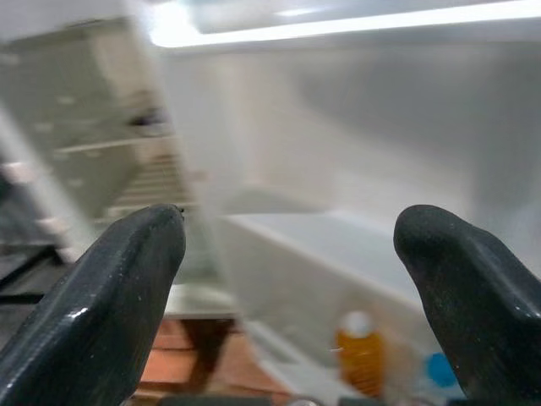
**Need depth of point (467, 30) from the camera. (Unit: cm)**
18.9 cm

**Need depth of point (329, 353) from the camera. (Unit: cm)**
49.6 cm

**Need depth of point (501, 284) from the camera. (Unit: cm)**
6.3 cm

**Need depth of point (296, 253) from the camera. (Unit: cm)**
41.8 cm

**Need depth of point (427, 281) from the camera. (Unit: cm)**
8.9 cm

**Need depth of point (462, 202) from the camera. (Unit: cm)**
29.2 cm

